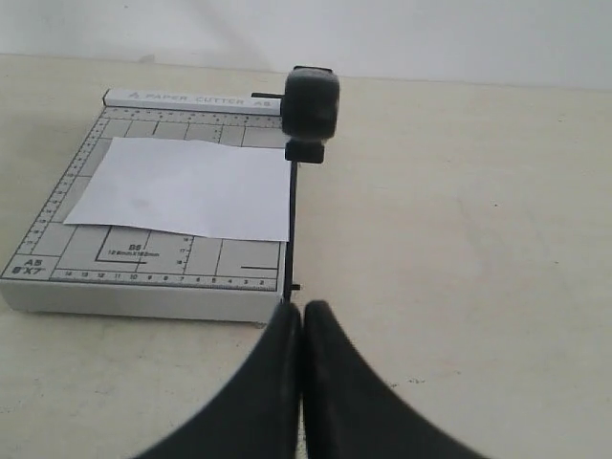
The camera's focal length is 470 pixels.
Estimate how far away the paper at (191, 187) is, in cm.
36.1
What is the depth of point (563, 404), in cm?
28.9
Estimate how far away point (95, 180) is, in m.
0.363
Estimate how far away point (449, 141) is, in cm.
48.7
